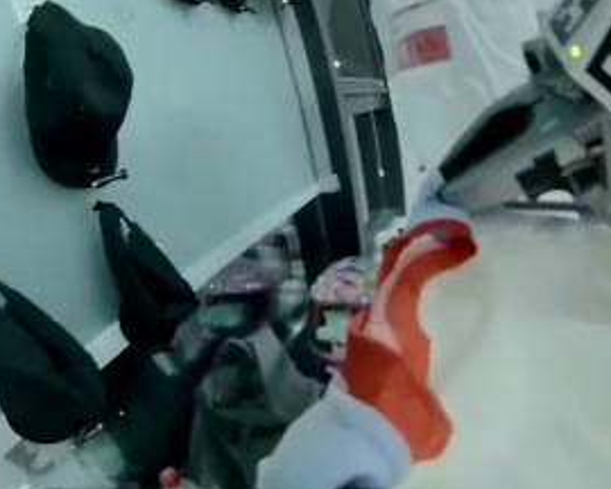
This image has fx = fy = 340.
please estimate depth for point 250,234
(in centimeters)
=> 78.2cm
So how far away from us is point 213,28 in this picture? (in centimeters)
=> 70.4cm
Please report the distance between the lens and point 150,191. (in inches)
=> 21.0in
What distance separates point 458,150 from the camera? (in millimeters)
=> 283mm
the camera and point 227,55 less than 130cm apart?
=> yes
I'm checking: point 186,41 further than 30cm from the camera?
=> yes
